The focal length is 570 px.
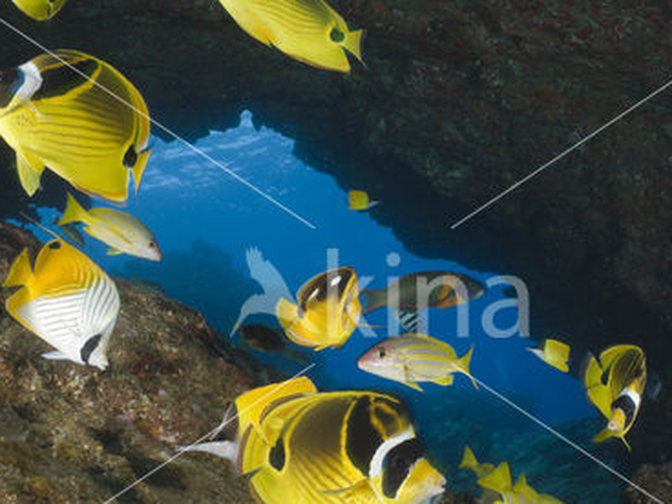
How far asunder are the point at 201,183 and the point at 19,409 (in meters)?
50.6

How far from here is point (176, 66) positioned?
921 centimetres

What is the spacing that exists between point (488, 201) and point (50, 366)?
7417mm

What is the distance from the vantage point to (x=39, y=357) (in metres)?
3.30

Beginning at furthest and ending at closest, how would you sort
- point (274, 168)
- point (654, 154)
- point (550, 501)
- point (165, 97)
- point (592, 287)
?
1. point (274, 168)
2. point (165, 97)
3. point (592, 287)
4. point (654, 154)
5. point (550, 501)

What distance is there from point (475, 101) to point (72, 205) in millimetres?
6077

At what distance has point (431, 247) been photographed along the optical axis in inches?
492

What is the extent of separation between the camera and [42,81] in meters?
1.73

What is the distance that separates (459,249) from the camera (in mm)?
12026

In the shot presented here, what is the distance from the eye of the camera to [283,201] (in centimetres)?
6154

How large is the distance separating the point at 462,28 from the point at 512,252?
5099mm

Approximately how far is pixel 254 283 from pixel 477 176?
73.0ft

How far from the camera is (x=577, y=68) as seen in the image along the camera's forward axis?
6.90 meters

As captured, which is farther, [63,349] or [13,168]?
[13,168]

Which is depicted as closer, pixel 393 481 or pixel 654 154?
pixel 393 481

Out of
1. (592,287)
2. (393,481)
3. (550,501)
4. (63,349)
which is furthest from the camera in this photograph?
(592,287)

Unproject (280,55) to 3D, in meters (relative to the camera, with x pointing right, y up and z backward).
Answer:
(-0.82, 3.02, -9.20)

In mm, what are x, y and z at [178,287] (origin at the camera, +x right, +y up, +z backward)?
(-7792, -1873, -29102)

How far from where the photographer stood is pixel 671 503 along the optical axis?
183 inches

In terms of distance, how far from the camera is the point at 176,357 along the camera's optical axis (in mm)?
3787

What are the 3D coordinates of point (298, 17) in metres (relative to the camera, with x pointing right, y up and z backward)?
(-0.13, 0.84, -2.15)

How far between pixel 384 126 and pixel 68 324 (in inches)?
311

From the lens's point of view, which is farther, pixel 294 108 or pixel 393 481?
pixel 294 108
